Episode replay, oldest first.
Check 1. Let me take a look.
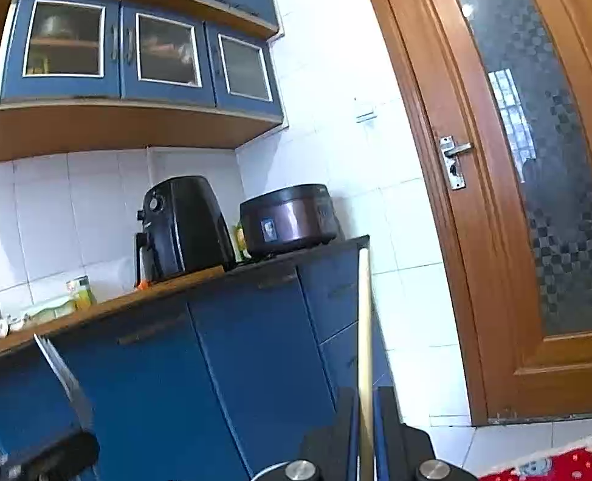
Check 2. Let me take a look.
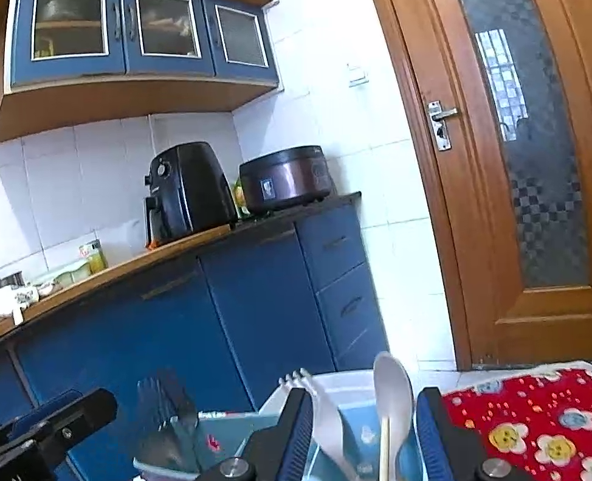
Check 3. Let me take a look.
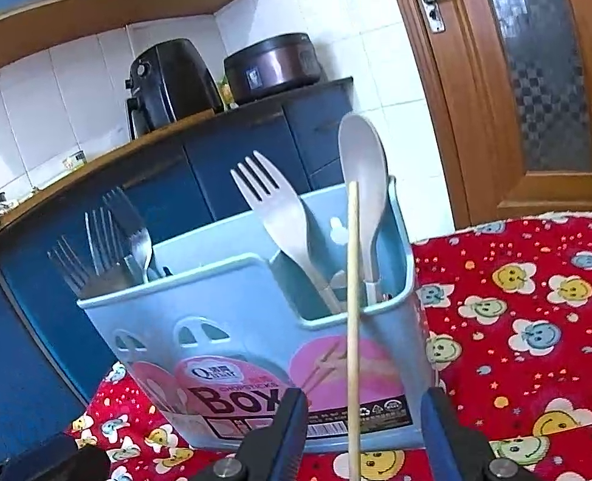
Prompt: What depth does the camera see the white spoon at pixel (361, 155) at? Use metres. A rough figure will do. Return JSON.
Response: {"answer_m": 0.17}

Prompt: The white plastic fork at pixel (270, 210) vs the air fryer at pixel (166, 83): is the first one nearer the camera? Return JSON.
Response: {"answer": true}

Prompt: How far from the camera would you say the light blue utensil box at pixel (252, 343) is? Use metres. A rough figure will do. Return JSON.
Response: {"answer_m": 0.16}

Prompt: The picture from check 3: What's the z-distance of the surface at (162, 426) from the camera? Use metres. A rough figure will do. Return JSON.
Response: {"answer_m": 0.28}

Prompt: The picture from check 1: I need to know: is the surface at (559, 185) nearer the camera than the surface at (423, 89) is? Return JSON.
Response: {"answer": true}

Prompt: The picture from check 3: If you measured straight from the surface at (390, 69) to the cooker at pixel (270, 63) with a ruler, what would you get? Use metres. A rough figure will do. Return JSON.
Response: {"answer_m": 0.42}

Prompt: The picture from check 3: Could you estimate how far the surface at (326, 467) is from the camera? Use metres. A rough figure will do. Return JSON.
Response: {"answer_m": 0.18}

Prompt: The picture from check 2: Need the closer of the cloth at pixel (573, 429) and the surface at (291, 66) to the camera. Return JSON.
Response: {"answer": "cloth at pixel (573, 429)"}

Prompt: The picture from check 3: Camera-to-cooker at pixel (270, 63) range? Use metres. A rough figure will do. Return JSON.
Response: {"answer_m": 1.13}

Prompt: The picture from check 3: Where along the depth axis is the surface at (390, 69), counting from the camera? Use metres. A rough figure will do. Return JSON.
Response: {"answer_m": 1.22}

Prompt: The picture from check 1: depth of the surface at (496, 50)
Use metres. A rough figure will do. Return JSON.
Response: {"answer_m": 1.00}

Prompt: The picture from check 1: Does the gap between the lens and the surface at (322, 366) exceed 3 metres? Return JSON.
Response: {"answer": false}

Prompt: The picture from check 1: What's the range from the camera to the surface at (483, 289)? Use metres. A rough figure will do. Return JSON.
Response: {"answer_m": 1.11}

